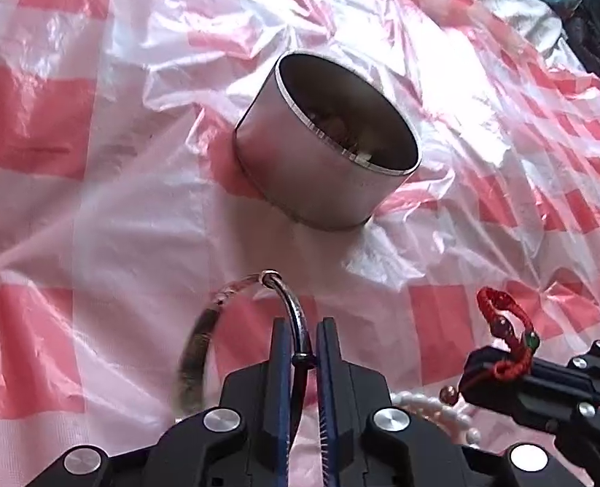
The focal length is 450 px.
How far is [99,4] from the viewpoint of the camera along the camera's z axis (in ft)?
0.748

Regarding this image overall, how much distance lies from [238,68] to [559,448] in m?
0.276

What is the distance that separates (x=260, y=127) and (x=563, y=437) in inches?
7.84

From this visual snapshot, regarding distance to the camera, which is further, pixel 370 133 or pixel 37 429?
pixel 370 133

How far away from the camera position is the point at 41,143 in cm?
17.4

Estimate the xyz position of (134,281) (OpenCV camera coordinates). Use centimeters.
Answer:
(-6.7, 1.6, 17.5)

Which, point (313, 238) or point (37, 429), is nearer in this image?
point (37, 429)

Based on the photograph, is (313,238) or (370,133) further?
(370,133)

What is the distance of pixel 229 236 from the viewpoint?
0.687 feet

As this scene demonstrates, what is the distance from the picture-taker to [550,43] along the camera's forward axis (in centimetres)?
87.1

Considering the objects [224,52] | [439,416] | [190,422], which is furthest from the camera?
[224,52]

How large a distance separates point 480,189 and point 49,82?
1.043 feet

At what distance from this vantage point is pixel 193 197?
20.7cm

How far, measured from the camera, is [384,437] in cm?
7.7

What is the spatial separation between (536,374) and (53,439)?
0.174 m

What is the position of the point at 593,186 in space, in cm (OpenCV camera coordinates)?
(43.8, -8.0, 56.5)

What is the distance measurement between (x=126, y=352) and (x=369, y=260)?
5.55 inches

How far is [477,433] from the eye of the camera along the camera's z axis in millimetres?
214

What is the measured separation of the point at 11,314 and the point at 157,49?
17.1cm

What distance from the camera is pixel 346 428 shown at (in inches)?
3.28

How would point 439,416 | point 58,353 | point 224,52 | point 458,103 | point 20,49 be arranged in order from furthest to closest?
point 458,103, point 224,52, point 439,416, point 20,49, point 58,353

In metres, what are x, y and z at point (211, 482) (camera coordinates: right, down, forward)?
(-0.015, 0.043, 0.071)

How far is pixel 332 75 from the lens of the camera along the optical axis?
10.74 inches
